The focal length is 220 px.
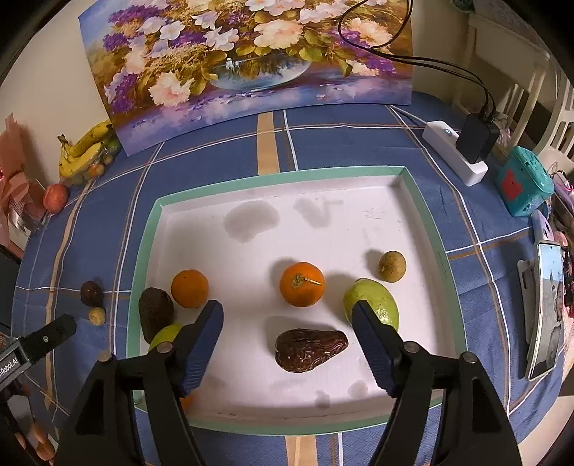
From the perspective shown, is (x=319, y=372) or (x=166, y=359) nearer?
(x=166, y=359)

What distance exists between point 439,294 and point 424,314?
23mm

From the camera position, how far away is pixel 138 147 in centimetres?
34.2

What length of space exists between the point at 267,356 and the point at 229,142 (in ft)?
0.95

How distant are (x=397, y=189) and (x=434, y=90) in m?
0.41

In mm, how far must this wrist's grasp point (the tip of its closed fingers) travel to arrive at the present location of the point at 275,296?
61

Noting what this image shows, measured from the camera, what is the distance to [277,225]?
0.728ft

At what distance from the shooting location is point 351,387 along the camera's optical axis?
0.480ft

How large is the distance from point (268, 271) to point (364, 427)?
0.512ft

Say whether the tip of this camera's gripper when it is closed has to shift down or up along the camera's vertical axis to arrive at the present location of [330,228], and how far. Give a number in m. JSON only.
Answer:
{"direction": "up", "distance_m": 0.054}

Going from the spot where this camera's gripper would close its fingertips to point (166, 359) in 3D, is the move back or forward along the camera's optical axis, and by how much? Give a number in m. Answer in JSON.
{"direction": "back", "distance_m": 0.064}

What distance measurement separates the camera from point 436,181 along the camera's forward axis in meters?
0.22

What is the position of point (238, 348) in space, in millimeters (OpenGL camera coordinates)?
(-41, -87, -172)

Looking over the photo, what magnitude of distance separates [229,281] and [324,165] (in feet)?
0.56

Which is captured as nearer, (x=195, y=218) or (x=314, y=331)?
(x=314, y=331)

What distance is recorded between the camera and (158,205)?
227mm

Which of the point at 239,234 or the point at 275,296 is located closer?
the point at 275,296

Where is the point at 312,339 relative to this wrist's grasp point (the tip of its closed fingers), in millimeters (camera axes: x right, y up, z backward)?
(18, -30, -17)

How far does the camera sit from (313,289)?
16.1 centimetres

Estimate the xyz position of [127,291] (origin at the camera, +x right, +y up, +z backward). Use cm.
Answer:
(-19.0, -5.5, -21.1)

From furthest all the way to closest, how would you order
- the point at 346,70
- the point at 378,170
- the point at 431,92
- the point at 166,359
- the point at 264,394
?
1. the point at 431,92
2. the point at 346,70
3. the point at 378,170
4. the point at 264,394
5. the point at 166,359

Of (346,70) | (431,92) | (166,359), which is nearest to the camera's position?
(166,359)

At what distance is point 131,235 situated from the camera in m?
0.25

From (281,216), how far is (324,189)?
0.186 ft

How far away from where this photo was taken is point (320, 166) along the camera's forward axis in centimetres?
24.8

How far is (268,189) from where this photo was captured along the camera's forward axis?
23.2 centimetres

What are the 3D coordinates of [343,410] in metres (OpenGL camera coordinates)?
(0.047, -0.133, -0.138)
